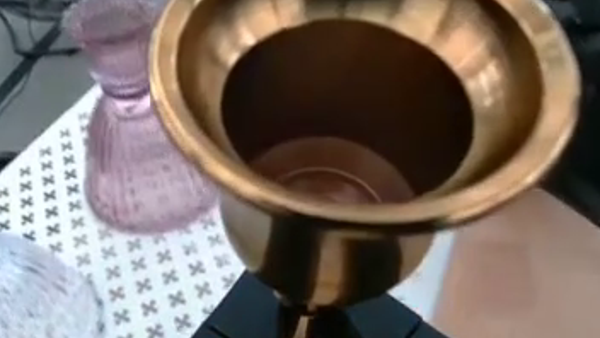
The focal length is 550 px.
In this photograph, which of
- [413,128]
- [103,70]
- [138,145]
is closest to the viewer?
[413,128]

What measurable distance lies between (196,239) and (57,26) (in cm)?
237.1

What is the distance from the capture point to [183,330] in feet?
0.674

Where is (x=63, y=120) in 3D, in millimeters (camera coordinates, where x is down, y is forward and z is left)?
(-28, 300, 134)

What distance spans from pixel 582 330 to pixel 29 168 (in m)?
0.336

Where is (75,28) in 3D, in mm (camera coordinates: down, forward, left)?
(-53, 199, 84)

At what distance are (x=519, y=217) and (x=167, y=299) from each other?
0.295 m

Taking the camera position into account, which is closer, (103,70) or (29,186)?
(103,70)

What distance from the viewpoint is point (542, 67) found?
0.068 metres

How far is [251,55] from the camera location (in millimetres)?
80

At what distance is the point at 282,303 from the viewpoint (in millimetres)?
85

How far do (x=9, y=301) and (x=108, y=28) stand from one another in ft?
0.343

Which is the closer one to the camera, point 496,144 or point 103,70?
point 496,144

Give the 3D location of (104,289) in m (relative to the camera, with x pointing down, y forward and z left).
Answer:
(0.050, 0.219, 0.080)

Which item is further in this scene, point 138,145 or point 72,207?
point 72,207

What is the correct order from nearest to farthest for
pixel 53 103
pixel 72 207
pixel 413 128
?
1. pixel 413 128
2. pixel 72 207
3. pixel 53 103

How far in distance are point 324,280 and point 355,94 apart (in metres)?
0.031

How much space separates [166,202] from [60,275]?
0.057 metres

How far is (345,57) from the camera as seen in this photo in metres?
0.084

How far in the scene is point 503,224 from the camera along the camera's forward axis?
0.416m

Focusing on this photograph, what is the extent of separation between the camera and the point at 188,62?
6.8cm

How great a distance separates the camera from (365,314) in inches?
3.10

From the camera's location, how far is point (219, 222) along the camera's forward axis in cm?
24.3
